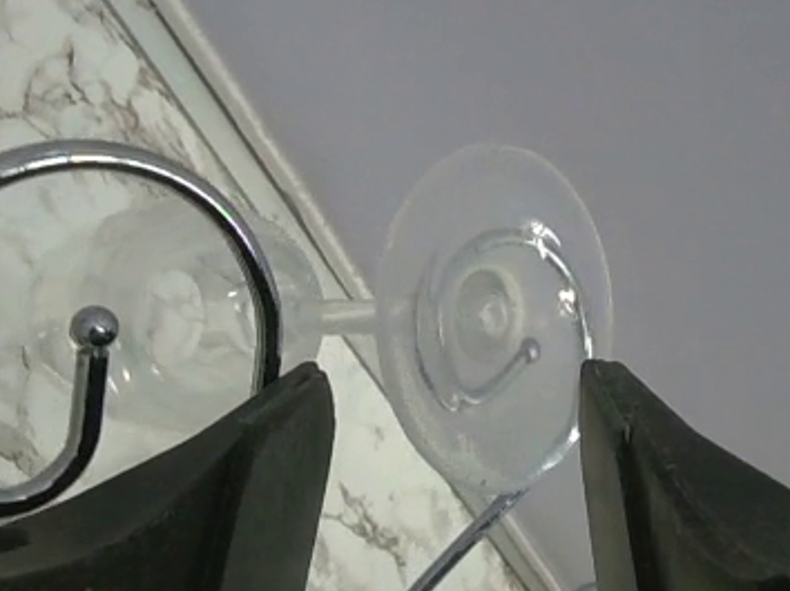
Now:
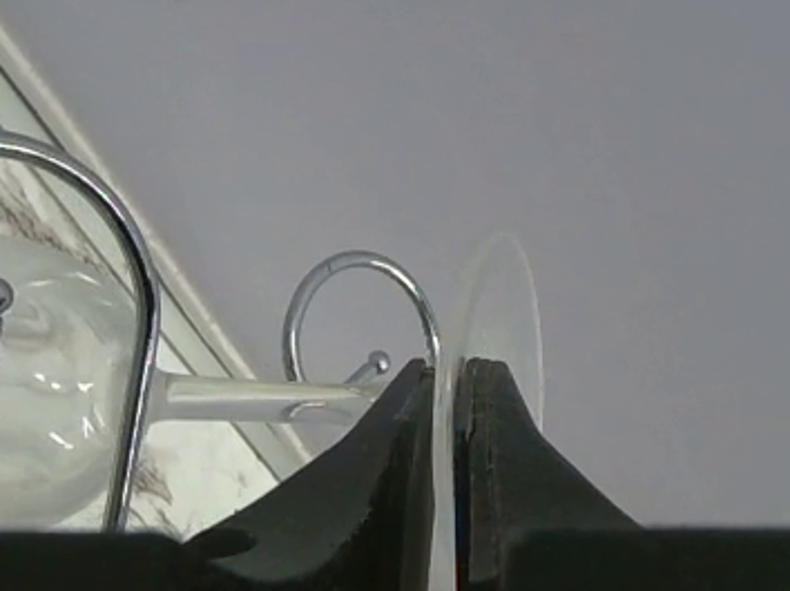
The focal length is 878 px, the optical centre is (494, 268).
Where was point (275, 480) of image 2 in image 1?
[411, 433]
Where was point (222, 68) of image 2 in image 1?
[374, 19]
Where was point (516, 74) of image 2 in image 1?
[682, 29]
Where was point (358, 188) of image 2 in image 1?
[506, 146]
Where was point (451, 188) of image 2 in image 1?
[605, 149]
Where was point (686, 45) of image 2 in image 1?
out of view
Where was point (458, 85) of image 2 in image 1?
[618, 40]
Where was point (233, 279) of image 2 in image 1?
[377, 233]
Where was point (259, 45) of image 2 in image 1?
out of view
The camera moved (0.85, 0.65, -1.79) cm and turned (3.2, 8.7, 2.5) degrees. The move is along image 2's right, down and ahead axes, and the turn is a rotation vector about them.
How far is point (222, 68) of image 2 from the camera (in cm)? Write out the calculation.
Match in image 1: (374, 19)
Lens distortion: small
With the camera's turn undone = (374, 19) rotated by (-3.2, -8.7, -2.5) degrees = (227, 72)
Parallax in x = 227 - 222 = 5 px, too small to triangulate
Estimated depth ≈ 46.5 cm
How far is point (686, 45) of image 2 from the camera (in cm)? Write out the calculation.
Match in image 1: out of view, so can't triangulate
Estimated depth ≈ 37.4 cm
